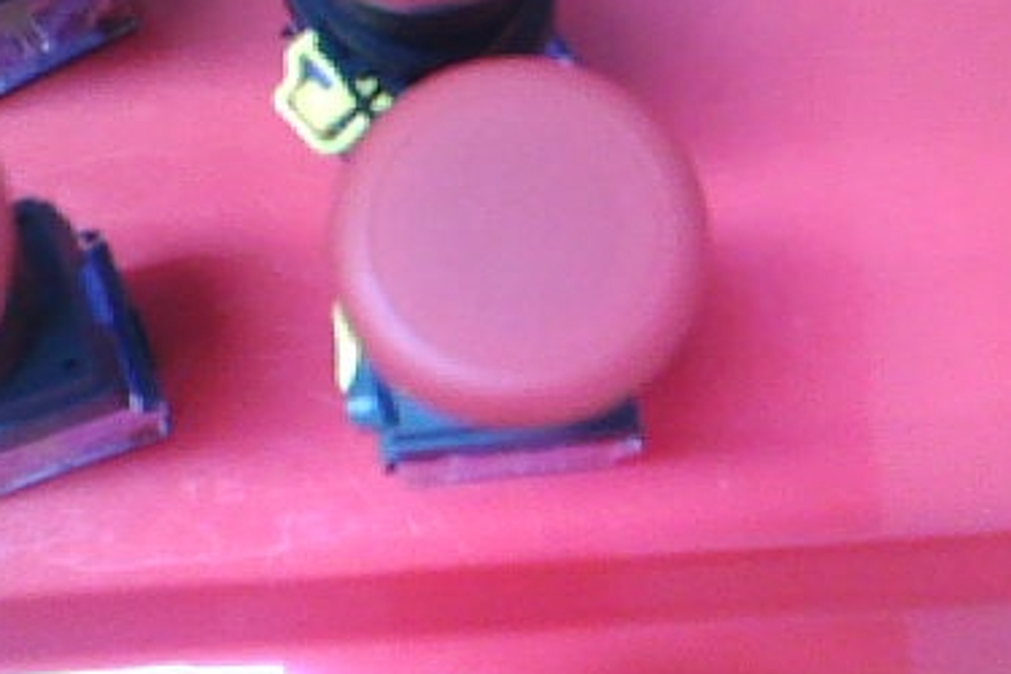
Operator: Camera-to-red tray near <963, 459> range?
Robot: approx. 203 millimetres
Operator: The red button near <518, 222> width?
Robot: approx. 37 millimetres
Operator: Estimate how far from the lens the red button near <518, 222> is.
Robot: approx. 131 millimetres
